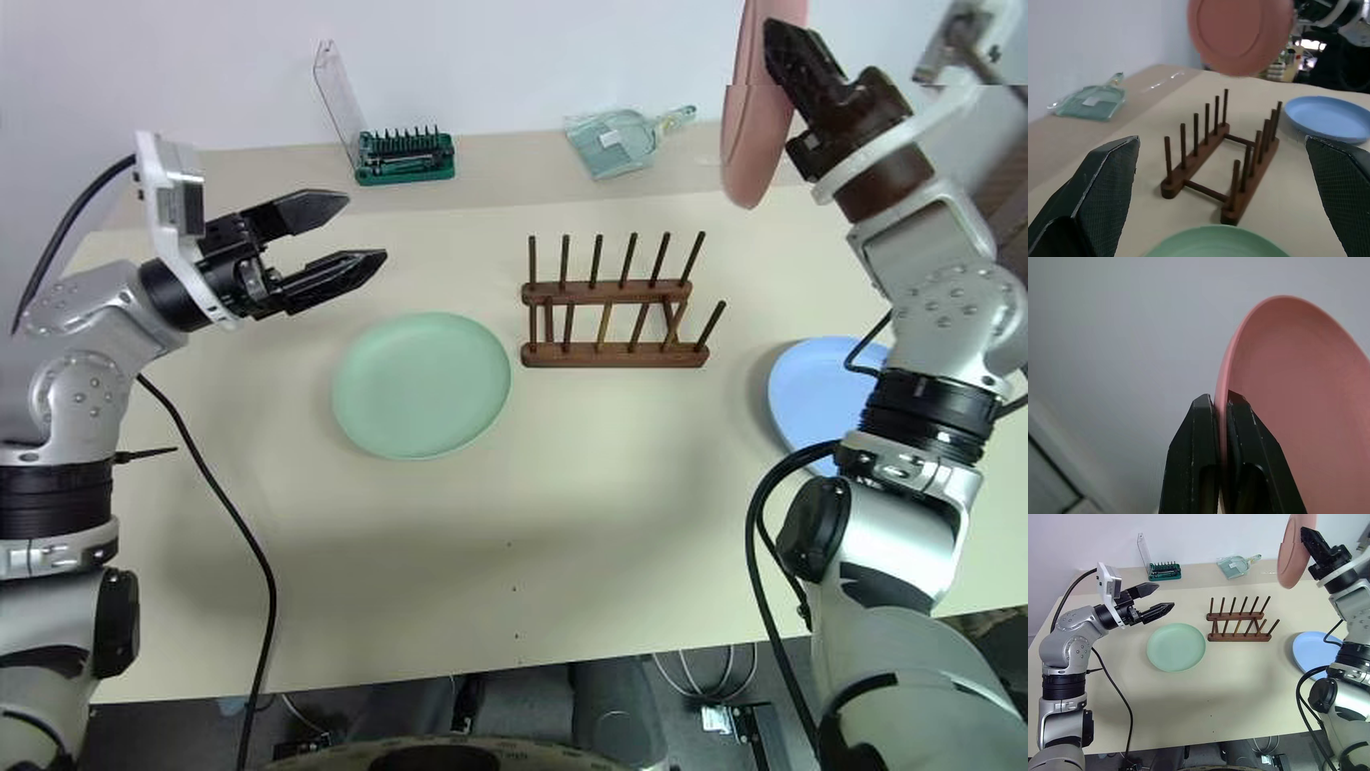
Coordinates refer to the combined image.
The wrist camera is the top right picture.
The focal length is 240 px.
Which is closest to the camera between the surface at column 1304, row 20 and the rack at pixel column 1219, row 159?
surface at column 1304, row 20
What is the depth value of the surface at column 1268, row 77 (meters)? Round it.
0.88
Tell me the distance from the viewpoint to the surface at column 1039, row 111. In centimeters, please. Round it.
53
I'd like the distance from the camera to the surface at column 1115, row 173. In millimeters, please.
78
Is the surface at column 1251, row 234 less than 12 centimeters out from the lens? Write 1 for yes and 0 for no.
0
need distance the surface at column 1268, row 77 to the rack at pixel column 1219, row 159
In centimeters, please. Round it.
57
